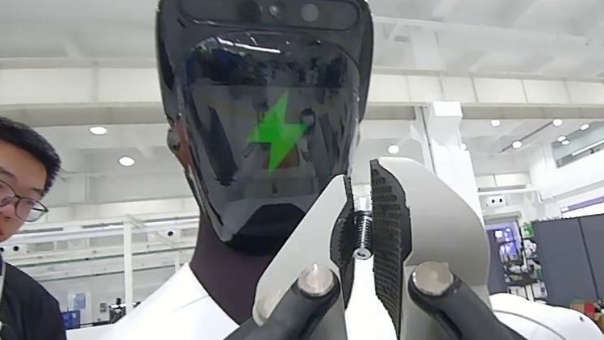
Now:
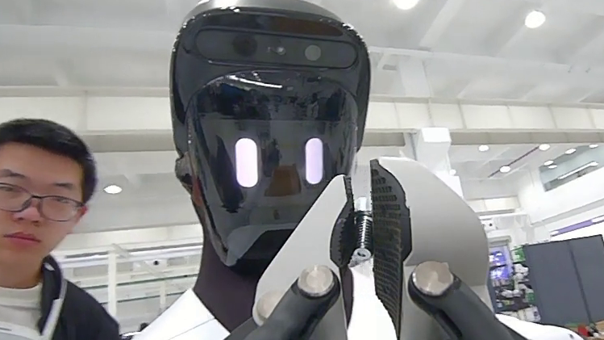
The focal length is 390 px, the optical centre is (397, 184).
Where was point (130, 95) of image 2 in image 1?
[139, 67]
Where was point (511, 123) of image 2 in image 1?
[524, 97]
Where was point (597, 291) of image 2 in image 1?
out of view
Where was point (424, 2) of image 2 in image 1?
out of view
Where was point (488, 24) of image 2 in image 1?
out of view
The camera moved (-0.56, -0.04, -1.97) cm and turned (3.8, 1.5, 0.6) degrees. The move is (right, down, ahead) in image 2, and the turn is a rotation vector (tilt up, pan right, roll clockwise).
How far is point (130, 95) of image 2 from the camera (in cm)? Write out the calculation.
Match in image 1: (139, 67)
Lens distortion: small
Without the rotation = (139, 67) rotated by (-3.8, -1.5, -0.6) degrees = (128, 96)
Shift in x = 128 − 130 = -2 px, too small to triangulate
Depth ≈ 421.2 cm
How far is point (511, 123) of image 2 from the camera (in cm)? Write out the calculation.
Match in image 1: (524, 97)
Lens distortion: small
Without the rotation = (524, 97) rotated by (-3.8, -1.5, -0.6) degrees = (511, 123)
Shift in x = 511 − 511 = 0 px, too small to triangulate
Depth ≈ 577.7 cm
